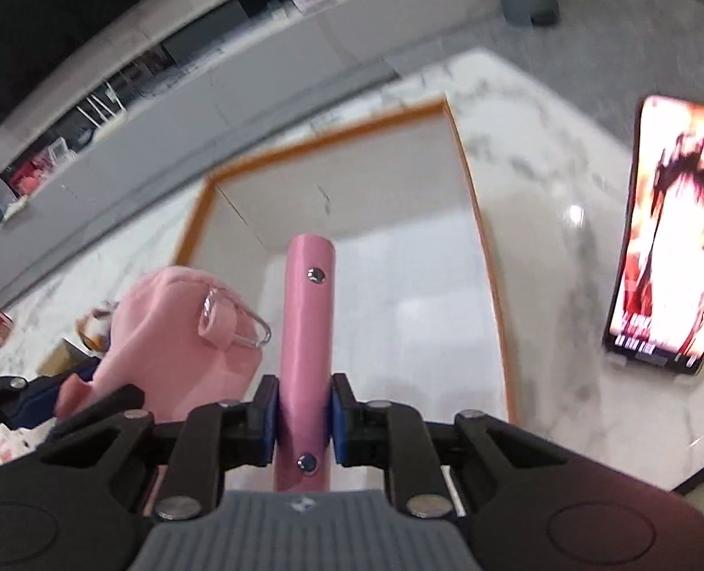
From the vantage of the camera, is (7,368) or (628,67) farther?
(628,67)

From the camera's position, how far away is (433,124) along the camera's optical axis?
31.0 centimetres

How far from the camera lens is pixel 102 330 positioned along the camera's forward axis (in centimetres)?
36.8

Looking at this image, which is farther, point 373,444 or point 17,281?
point 17,281

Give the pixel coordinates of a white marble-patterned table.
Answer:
(557,172)

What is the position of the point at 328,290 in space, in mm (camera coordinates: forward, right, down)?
(133, -7, 2)

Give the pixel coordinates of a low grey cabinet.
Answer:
(220,88)

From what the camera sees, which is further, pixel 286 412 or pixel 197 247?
pixel 197 247

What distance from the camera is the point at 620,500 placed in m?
0.053

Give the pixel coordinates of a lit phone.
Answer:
(683, 241)

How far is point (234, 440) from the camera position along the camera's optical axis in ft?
0.295

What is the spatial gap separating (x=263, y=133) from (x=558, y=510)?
1759mm

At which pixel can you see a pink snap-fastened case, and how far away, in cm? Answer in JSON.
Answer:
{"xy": [310, 331], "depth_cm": 12.5}

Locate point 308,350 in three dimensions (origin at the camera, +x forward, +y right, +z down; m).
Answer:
(0.123, -0.013, 0.019)

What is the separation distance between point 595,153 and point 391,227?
0.253 m

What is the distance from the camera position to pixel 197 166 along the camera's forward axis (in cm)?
164.2

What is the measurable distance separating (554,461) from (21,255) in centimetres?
221.3

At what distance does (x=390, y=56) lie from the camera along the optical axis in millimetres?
1523

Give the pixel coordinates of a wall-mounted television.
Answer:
(44, 7)

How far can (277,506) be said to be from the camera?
5.7 cm

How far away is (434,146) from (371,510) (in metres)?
0.309

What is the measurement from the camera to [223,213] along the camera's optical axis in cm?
37.1
